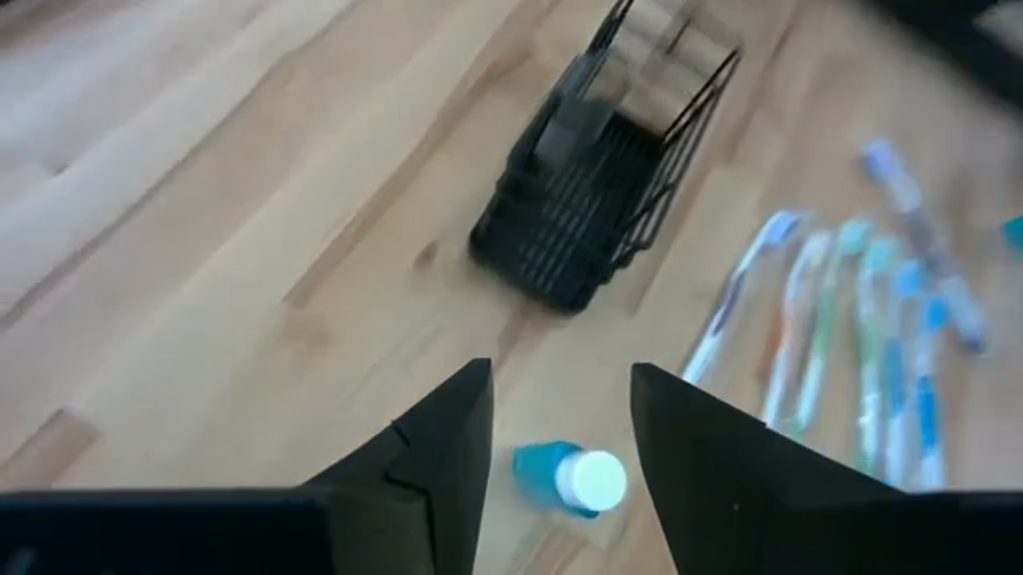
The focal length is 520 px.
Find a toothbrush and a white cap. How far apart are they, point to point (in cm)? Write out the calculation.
Toothbrush: at (776, 232), depth ≈ 37.5 cm
White cap: at (592, 479), depth ≈ 20.5 cm
Offset across the image ≈ 19.8 cm
Depth offset = 37.5 - 20.5 = 17.0 cm
Straight-line distance = sqrt(offset across the image^2 + depth offset^2) = sqrt(19.8^2 + 17.0^2) = 26.1 cm
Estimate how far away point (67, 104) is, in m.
0.28
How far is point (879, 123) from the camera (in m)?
0.45
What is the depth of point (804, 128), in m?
0.43
